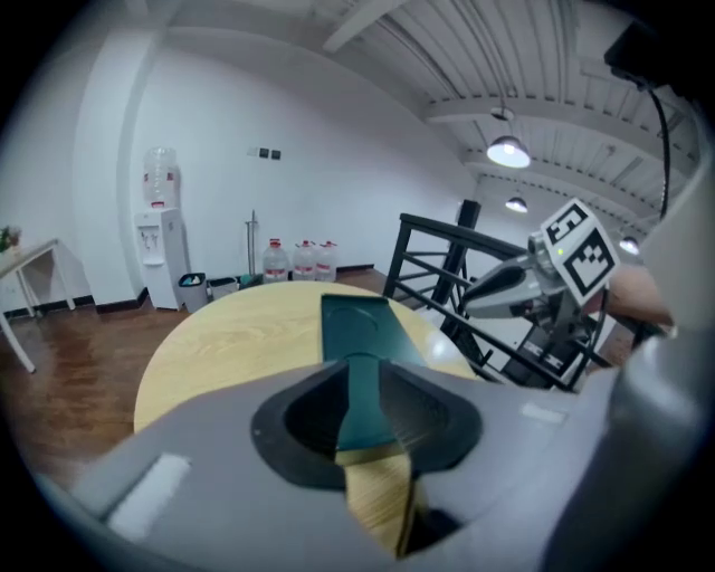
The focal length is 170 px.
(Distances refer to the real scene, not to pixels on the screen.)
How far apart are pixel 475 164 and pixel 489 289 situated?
15.761 ft

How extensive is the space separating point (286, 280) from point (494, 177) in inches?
245.54

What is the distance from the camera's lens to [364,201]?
2071mm

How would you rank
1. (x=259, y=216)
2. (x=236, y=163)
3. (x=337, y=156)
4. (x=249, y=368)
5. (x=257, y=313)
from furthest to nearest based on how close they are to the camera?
(x=337, y=156), (x=259, y=216), (x=236, y=163), (x=257, y=313), (x=249, y=368)

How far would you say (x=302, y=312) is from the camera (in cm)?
37.1

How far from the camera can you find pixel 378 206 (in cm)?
223.8

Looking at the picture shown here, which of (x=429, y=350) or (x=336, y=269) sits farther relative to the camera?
(x=336, y=269)

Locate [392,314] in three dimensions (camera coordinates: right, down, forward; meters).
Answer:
(0.065, 0.062, 0.296)

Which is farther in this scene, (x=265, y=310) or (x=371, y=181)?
(x=371, y=181)

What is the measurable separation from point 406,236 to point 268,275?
52.81 inches

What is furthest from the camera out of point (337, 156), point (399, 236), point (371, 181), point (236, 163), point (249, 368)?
point (371, 181)

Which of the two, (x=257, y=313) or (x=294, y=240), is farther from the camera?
(x=294, y=240)

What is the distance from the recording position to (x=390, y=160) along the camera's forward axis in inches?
78.63

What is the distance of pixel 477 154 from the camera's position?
9.410 feet

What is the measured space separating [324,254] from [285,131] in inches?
51.78

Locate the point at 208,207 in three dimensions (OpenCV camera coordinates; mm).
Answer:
(-1271, -628, 1095)

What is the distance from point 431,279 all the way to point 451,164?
8.262 feet

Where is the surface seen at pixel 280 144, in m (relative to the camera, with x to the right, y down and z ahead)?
(-0.698, -1.254, 1.223)

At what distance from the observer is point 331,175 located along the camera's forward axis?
1659mm

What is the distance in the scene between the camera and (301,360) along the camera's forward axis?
25.7 centimetres

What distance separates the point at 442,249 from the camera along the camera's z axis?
3.465 meters

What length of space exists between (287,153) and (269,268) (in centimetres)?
113.0

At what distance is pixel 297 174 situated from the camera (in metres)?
1.455
